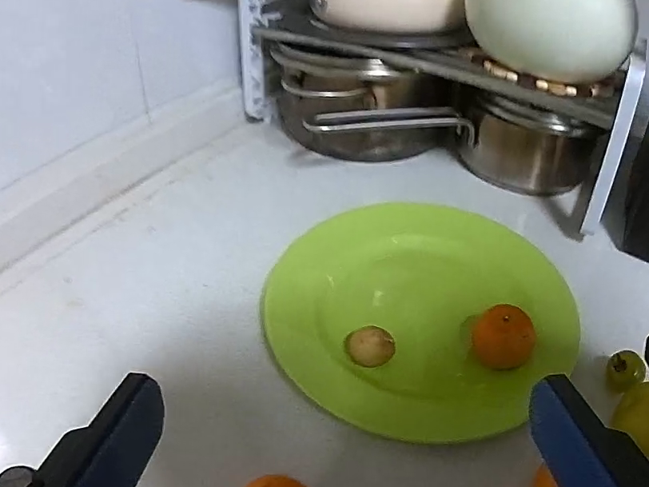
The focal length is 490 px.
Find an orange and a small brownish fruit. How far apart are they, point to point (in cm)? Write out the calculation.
Orange: pixel (504, 335), depth ≈ 28.7 cm
Small brownish fruit: pixel (370, 345), depth ≈ 29.4 cm
Gap in the image plane ≈ 8.3 cm
Depth gap = 29.4 − 28.7 = 0.7 cm
Total distance = √(gap in the image plane² + depth gap²) = √(8.3² + 0.7²) = 8.3 cm
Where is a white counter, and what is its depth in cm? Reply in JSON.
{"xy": [33, 341], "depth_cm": 30.9}
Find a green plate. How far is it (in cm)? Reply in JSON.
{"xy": [420, 261], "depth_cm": 38.4}
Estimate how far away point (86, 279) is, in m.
0.36
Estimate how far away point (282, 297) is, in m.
0.33
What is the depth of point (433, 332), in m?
0.33
